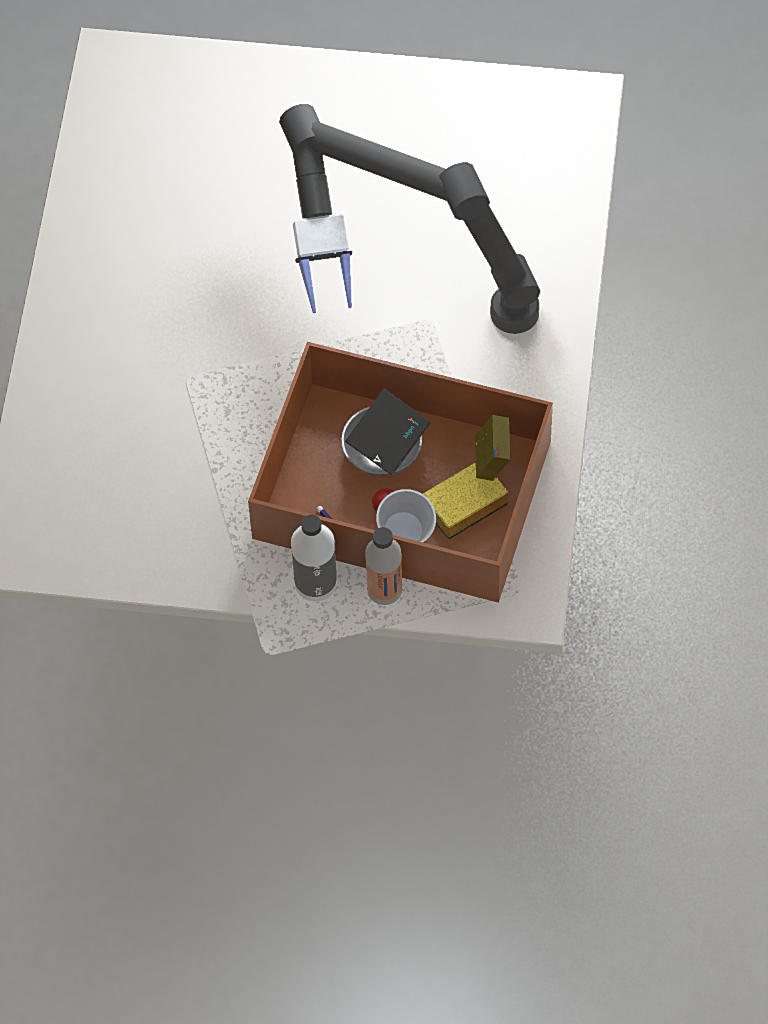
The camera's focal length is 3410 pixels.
Query: What's the distance to the point at 330,343 from the camera position in m?
Result: 5.5 meters.
Query: Kindly provide the distance between the box at 492,447 and the sponge at 465,500. Measure in m.
Result: 0.1 meters.
Query: depth from camera for the sponge at 465,500
Measure in m.
Result: 5.3 meters.
Query: Depth of the box at 492,447 from the viewer in m?
Result: 5.3 meters.
Query: Please tell me the depth of the bottle at 314,560 as seen from the camera. Measure in m.
Result: 5.1 meters.
Query: From the viewpoint of this shot, is the point at 354,468 under 4 meters away?
Result: No.
Query: How far apart, point to point, are the point at 565,81 and the bottle at 314,560 in m?
Result: 1.1 meters.
Query: Estimate the distance between the camera and the point at 327,432. Measure in m.
Result: 5.4 meters.
